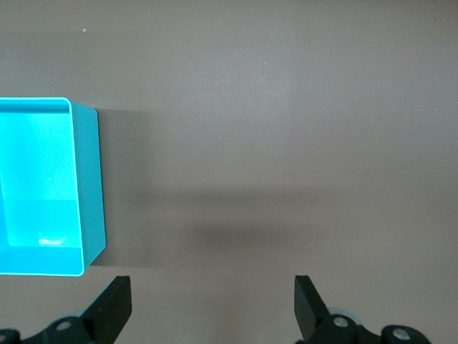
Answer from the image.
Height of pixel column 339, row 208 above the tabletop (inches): 0
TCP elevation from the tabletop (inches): 16
